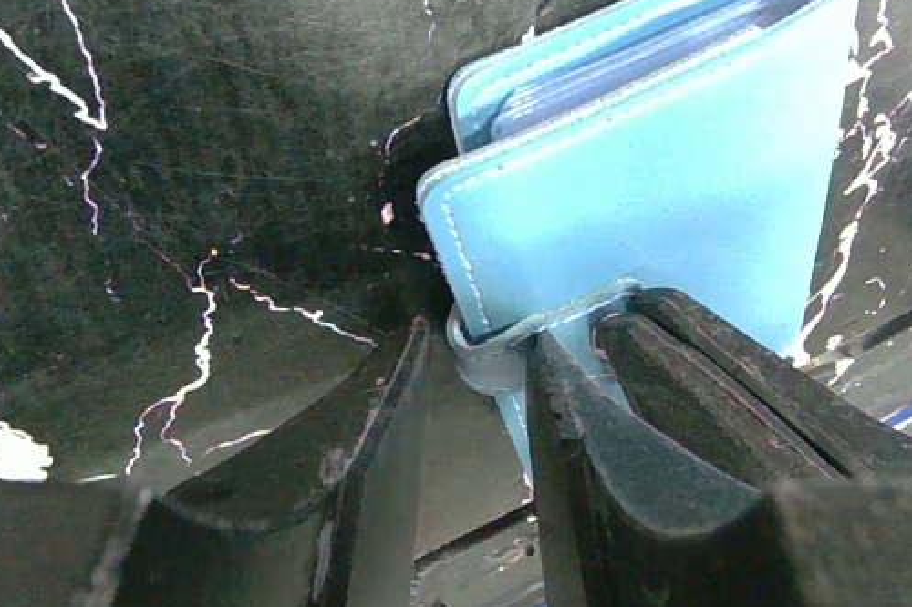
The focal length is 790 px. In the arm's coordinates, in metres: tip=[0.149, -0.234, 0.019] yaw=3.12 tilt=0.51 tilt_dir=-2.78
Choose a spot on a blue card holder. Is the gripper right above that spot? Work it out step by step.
Blue card holder: at (655, 163)
Going straight down, the gripper lands at: (471, 336)
Error right in the image ≈ 0.028 m
Error up in the image ≈ 0.038 m
Image right, in the arm's axes = (cos(yaw), sin(yaw)) = (cos(3.12), sin(3.12)) = (-1.000, 0.022)
Image up, in the arm's axes = (-sin(yaw), cos(yaw)) = (-0.022, -1.000)
Move = error right × image right + error up × image up = 0.028 × (-1.000, 0.022) + 0.038 × (-0.022, -1.000) = (-0.029, -0.037) m
New position = tip + move = (0.149, -0.234) + (-0.029, -0.037) = (0.120, -0.271) m
Length of the move = √((-0.029)² + (-0.037)²) = 0.047 m
Lined up (within 0.02 m)? 0.047 ≥ 0.02, so no
